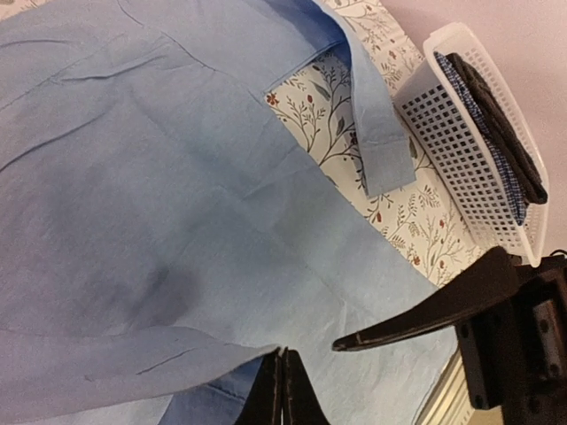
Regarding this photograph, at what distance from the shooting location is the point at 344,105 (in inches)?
13.27

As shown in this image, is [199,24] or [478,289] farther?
[199,24]

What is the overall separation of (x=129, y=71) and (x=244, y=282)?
213 mm

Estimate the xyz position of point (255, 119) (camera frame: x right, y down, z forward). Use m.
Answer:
(-0.024, -0.085, 0.278)

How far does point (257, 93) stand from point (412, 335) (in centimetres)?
25.6

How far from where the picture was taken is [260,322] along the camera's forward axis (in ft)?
0.783

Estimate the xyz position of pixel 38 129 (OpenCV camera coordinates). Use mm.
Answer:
(-198, -64, 187)

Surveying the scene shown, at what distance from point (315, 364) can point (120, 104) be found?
0.288m

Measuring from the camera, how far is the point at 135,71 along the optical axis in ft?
0.767

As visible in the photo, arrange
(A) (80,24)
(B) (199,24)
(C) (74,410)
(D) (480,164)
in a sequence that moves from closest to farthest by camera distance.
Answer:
(C) (74,410) → (A) (80,24) → (B) (199,24) → (D) (480,164)

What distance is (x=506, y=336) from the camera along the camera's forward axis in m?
0.105

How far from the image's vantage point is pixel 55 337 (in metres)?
0.165

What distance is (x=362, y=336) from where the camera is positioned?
10.6cm

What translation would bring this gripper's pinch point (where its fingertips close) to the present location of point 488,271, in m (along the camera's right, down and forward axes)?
(0.078, -0.028, 0.001)

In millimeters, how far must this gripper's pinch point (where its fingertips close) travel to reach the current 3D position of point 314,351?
180

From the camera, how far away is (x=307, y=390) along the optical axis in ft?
0.223

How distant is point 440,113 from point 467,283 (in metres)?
0.285

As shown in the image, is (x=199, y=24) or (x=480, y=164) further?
(x=480, y=164)

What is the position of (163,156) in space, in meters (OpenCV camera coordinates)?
(-0.096, -0.043, 0.233)

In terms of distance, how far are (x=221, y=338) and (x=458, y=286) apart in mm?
183

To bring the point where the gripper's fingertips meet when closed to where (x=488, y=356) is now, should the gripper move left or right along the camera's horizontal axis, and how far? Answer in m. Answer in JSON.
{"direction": "right", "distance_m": 0.102}

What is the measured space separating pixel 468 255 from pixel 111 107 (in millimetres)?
491

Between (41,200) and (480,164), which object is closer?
(41,200)

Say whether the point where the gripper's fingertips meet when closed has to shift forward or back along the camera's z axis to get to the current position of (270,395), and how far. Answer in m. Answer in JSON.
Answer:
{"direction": "back", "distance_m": 0.028}

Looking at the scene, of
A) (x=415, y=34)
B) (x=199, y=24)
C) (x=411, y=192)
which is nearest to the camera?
(x=199, y=24)

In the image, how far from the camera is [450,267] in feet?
1.208

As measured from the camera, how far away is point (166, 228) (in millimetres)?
222
